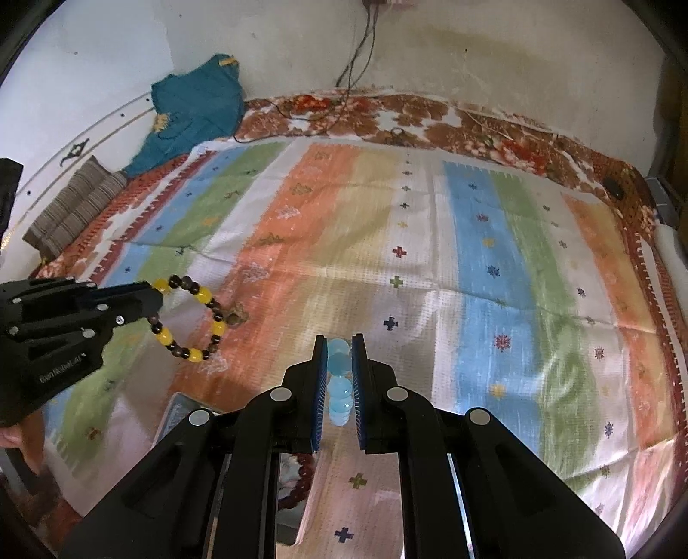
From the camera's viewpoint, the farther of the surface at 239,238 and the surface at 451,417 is the surface at 239,238.
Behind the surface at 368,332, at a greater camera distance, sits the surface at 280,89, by 20.3 in.
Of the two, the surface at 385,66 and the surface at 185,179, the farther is the surface at 385,66.
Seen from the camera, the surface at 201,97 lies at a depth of 27.8 in.
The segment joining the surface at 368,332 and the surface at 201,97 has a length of 40.0 in.
